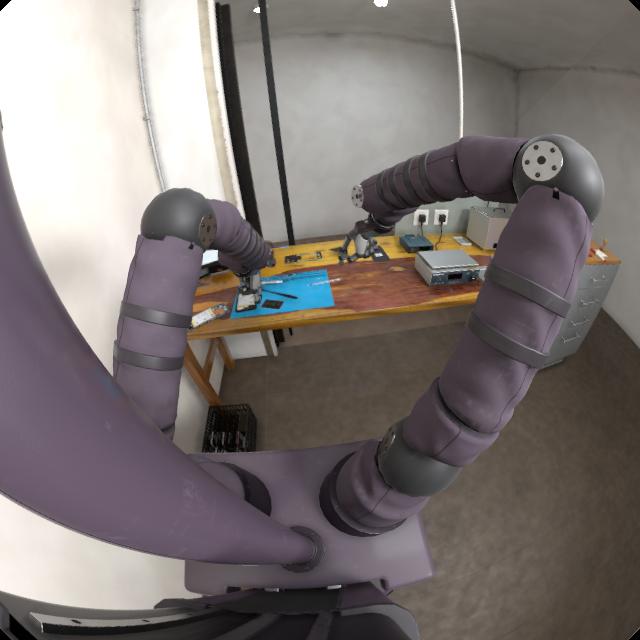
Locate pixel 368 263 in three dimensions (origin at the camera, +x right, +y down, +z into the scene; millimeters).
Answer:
(201, -234, 1082)

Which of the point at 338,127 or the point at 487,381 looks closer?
the point at 487,381

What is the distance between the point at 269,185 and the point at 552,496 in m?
3.685

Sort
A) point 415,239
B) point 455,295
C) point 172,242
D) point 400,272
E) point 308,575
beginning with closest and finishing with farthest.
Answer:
point 172,242, point 308,575, point 455,295, point 400,272, point 415,239

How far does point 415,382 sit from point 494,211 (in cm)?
105.9

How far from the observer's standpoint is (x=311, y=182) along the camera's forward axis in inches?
113.21

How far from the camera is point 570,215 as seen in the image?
135 mm

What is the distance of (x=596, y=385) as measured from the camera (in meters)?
1.171

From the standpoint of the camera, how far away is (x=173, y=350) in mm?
274

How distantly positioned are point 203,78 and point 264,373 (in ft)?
5.449

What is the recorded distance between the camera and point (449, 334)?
69.91 inches

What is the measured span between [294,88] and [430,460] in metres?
3.290

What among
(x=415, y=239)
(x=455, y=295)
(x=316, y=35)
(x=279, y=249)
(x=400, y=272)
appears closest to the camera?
(x=455, y=295)

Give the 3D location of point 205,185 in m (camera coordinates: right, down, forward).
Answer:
(-0.533, -0.626, 1.060)

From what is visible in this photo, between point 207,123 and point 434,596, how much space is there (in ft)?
7.284

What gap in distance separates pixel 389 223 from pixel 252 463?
0.577 metres

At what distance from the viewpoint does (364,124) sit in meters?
2.464

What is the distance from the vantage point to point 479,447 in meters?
0.216

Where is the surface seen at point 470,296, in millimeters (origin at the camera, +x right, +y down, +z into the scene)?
(540, -84, 855)

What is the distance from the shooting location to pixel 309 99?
2.236 meters

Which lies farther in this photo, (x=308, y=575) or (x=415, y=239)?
(x=415, y=239)

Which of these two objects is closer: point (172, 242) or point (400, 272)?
point (172, 242)

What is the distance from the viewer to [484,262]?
1.044 meters
